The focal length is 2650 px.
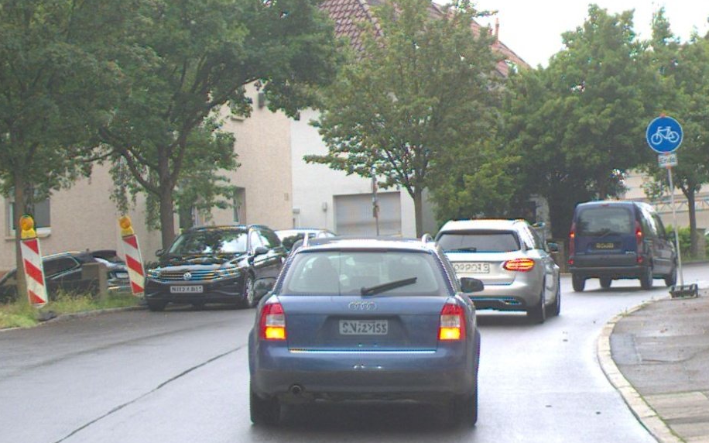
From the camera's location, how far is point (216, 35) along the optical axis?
51510mm

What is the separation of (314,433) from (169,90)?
102ft

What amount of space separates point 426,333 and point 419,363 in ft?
0.72

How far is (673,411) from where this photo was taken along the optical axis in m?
20.6

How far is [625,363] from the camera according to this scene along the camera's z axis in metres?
26.8

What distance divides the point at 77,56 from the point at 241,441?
84.2 ft

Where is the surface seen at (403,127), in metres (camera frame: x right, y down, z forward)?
(1.23, -2.33, 66.29)

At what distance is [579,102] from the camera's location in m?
77.0

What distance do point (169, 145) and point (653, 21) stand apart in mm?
26762

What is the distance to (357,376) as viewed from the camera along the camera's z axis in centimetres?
1886

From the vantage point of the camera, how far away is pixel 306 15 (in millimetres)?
51927

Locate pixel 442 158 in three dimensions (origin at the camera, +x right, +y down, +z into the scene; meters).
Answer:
(2.24, -1.60, 67.44)

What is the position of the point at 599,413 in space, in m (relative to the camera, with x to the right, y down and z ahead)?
(1.94, 1.51, 21.00)

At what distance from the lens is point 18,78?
43.9 meters

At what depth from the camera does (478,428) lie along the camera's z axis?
19.3 meters

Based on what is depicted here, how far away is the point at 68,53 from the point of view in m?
43.4
